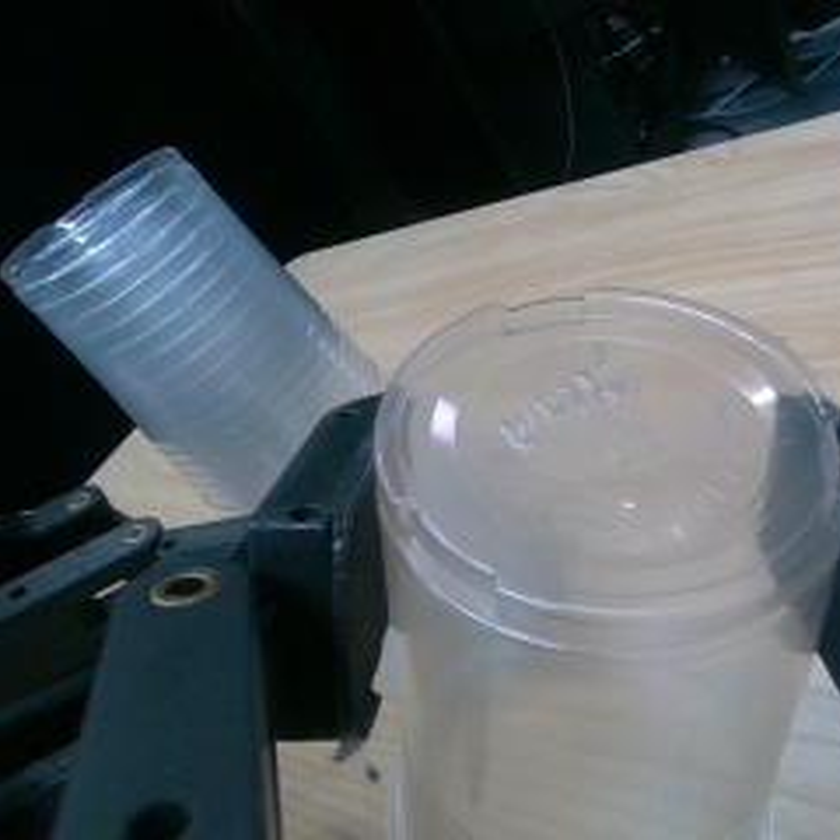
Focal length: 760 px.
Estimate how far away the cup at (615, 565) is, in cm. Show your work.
Actual span ≈ 4.7 cm
Opposite edges: (386, 565), (831, 565)
Apparent span = 831 − 386 = 445 px
Distance from the camera = focal length × actual span / apparent span = 760 × 4.7 / 445 = 8.0 cm
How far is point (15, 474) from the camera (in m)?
1.075
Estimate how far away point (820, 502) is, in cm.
8.1
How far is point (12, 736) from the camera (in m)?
0.145
